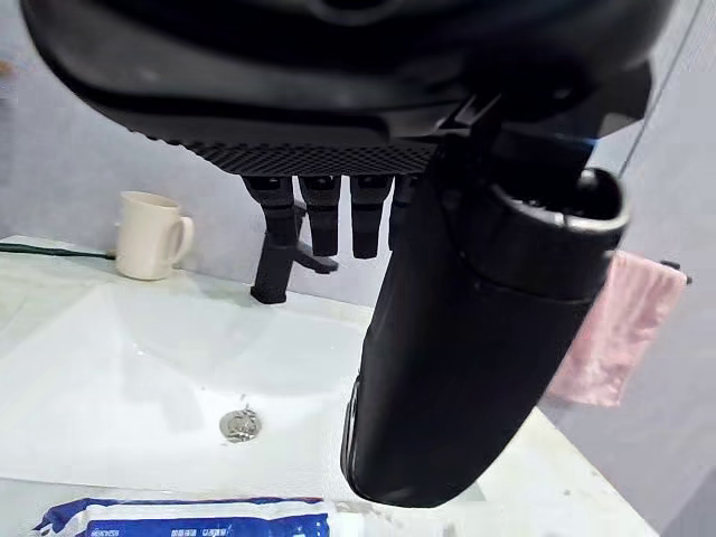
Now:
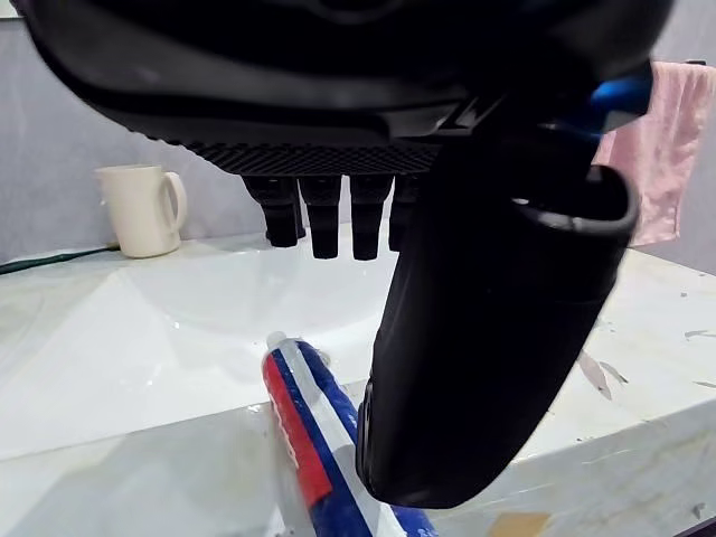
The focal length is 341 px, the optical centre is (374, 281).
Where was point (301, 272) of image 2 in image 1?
[267, 336]
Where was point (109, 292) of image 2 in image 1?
[86, 306]
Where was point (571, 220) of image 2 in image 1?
on the gripper
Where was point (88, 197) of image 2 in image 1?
[107, 207]
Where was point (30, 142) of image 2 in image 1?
[76, 148]
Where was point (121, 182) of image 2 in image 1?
[139, 210]
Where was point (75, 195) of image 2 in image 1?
[96, 201]
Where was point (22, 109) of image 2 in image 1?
[81, 120]
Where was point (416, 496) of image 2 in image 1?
on the gripper
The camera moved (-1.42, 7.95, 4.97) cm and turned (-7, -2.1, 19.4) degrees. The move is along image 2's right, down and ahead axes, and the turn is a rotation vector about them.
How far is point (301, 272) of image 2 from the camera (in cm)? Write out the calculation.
Same point in image 1: (267, 336)
Lens distortion: small
Without the rotation = (267, 336) rotated by (7, 2.1, -19.4) degrees = (299, 324)
Shift in y = 324 - 272 = 52 px
Pixels from centre = 324 - 281 = 43 px
Depth = (focal length × move down - pixels from centre × move ahead) / shift = (341 × 7.95 - 43 × 4.97) / 52 = (2710.95 - 213.71) / 52 = 2497.24 / 52 = 48.0 cm
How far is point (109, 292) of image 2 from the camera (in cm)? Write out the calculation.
Same point in image 1: (86, 306)
Lens distortion: small
Without the rotation = (86, 306) rotated by (7, 2.1, -19.4) degrees = (128, 353)
Shift in y = 353 - 292 = 61 px
Pixels from centre = 353 - 281 = 72 px
Depth = (focal length × move down - pixels from centre × move ahead) / shift = (341 × 7.95 - 72 × 4.97) / 61 = (2710.95 - 357.84) / 61 = 2353.11 / 61 = 38.6 cm
